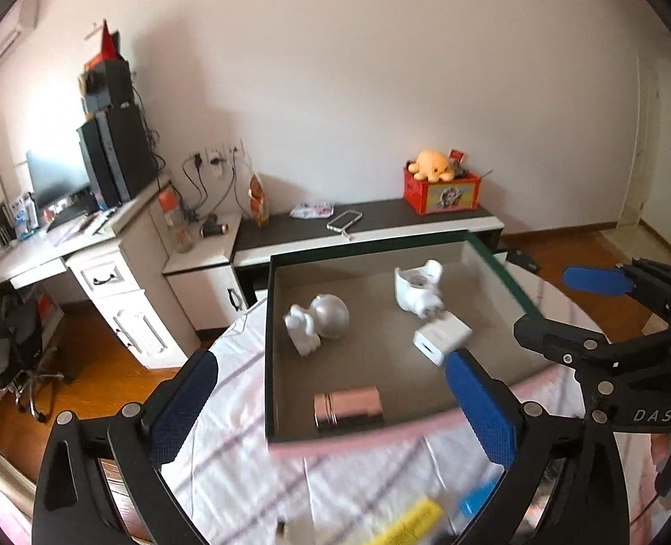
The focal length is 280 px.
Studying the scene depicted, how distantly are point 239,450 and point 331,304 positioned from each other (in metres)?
0.17

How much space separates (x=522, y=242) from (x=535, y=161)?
59.1 cm

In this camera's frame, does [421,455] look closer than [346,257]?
Yes

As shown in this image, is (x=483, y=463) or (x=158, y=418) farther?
(x=483, y=463)

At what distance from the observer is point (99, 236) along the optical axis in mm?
620

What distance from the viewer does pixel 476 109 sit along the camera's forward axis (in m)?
1.09

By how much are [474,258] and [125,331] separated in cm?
120.8

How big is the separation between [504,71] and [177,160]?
5.593 feet

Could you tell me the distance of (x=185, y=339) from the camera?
3.438 feet

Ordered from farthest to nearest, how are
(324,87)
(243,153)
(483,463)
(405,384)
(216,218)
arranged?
(216,218) → (243,153) → (324,87) → (405,384) → (483,463)

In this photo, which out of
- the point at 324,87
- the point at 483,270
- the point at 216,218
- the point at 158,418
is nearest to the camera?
the point at 158,418

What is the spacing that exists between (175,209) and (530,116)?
188.2 centimetres

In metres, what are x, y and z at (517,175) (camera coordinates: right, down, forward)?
(1.109, -0.585, 1.346)

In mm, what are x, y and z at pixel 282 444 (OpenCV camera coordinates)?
(-38, 124, 170)

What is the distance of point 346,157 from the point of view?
117.9 cm

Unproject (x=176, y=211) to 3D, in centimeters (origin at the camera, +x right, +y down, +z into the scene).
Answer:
(-60.4, -23.4, 91.4)

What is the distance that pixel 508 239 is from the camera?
5.286 feet

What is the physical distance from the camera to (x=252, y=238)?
43.78 inches

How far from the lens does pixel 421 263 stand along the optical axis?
1.246 feet

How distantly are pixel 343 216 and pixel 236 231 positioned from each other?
460 mm

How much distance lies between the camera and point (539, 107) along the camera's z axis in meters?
1.08

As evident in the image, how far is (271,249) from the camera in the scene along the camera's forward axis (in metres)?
1.03

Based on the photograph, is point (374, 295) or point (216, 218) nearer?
point (374, 295)
